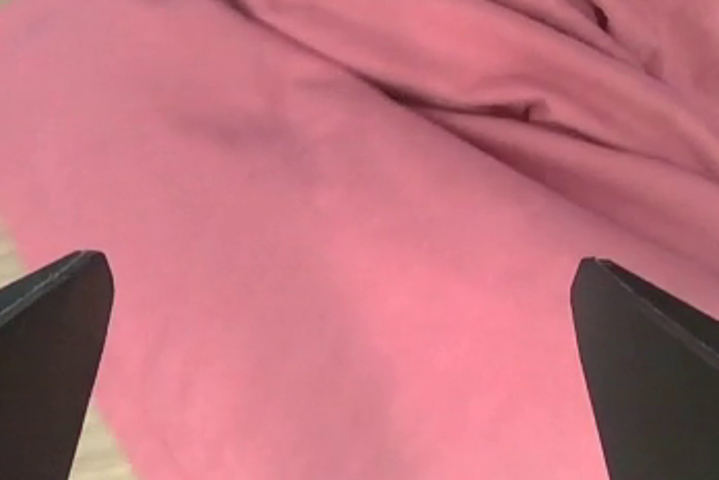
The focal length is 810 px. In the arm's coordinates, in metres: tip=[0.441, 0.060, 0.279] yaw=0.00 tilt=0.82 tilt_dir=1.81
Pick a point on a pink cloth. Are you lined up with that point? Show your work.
Pink cloth: pixel (565, 44)
Going straight down, the gripper lands at: (475, 167)
Error right in the picture ≈ 0.041 m
Error up in the picture ≈ 0.059 m
Picture right, in the arm's axes = (cos(yaw), sin(yaw)) = (cos(0.00), sin(0.00)) = (1.000, 0.000)
Picture up, in the arm's axes = (-sin(yaw), cos(yaw)) = (0.000, 1.000)
Move = error right × picture right + error up × picture up = 0.041 × (1.000, 0.000) + 0.059 × (0.000, 1.000) = (0.041, 0.059) m
Goal = tip + move = (0.441, 0.060) + (0.041, 0.059) = (0.482, 0.119) m
Length of the move = √(0.041² + 0.059²) = 0.072 m
Lined up (within 0.02 m)? 0.072 ≥ 0.02, so no
